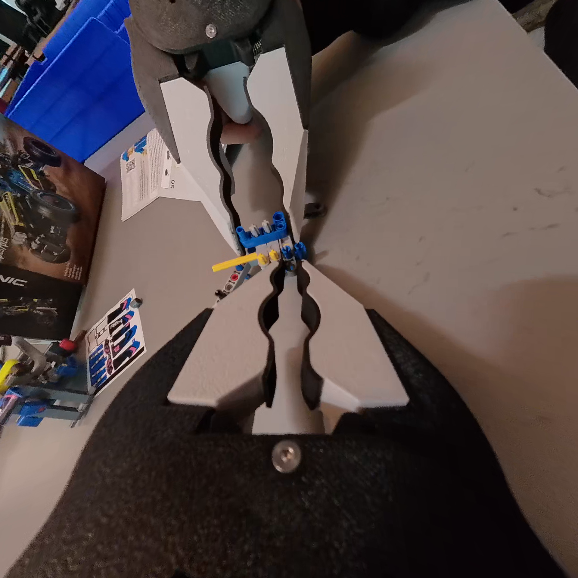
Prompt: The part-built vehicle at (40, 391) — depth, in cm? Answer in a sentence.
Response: Measured from the camera, the part-built vehicle at (40, 391) is 20.6 cm away.

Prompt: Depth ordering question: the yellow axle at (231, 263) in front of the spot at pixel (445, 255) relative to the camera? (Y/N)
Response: N.

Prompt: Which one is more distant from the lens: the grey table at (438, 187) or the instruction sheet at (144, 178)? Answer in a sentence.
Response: Comparing how far the grey table at (438, 187) and the instruction sheet at (144, 178) are from the camera, the farther is the instruction sheet.

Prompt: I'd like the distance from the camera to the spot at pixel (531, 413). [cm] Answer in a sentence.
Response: The spot at pixel (531, 413) has a depth from the camera of 9.8 cm.

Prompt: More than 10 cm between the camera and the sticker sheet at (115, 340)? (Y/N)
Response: Y.

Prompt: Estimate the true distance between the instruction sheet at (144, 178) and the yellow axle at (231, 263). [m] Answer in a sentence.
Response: The Euclidean distance from the instruction sheet at (144, 178) to the yellow axle at (231, 263) measures 0.252 m.

